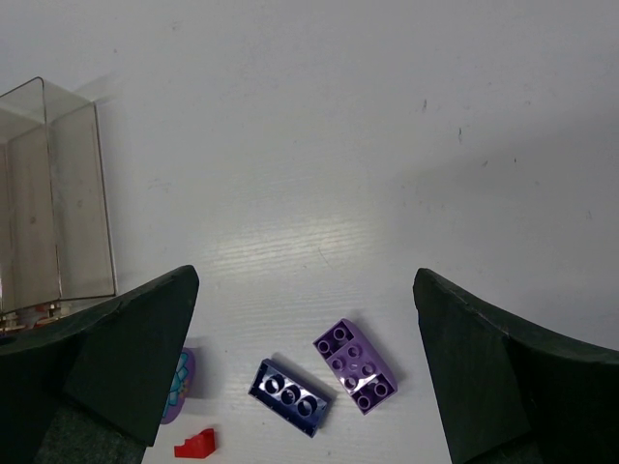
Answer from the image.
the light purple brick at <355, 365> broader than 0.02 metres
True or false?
True.
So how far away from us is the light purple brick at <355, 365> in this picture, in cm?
28.3 centimetres.
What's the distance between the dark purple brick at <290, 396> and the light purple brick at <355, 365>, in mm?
67 millimetres.
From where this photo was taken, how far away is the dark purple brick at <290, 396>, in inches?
12.2 inches.
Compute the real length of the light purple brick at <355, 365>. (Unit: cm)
6.4 centimetres.
